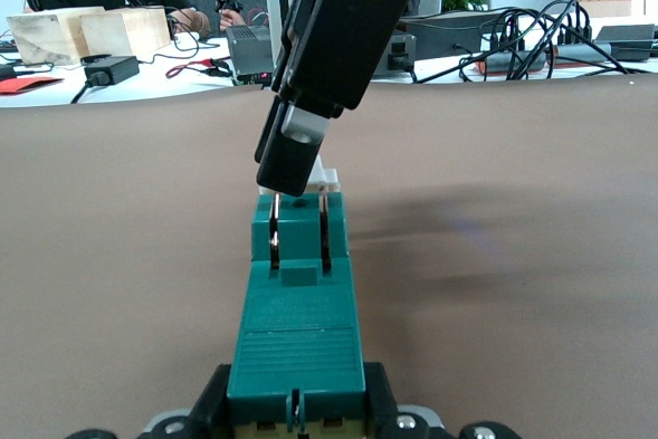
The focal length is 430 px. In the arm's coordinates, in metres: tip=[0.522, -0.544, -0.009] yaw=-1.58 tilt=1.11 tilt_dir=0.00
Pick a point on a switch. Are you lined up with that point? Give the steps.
Switch: pixel (299, 336)
Where the gripper would land, going straight down: (301, 387)
Error right in the picture ≈ 0.002 m
Error up in the picture ≈ -0.005 m (as if seen from straight overhead; perspective puts the point's pixel above the landing spot)
Picture right, in the arm's axes = (cos(yaw), sin(yaw)) = (cos(-1.58), sin(-1.58)) = (-0.009, -1.000)
Picture up, in the arm's axes = (-sin(yaw), cos(yaw)) = (1.000, -0.009)
Move = error right · picture right + error up · picture up = 0.002 · (-0.009, -1.000) + (-0.005) · (1.000, -0.009) = (-0.005, -0.002) m
Target = tip + move = (0.522, -0.544) + (-0.005, -0.002) = (0.517, -0.546) m
Distance to move = √((-0.005)² + (-0.002)²) = 0.005 m
Lined up (within 0.02 m)? 0.005 < 0.02, so yes
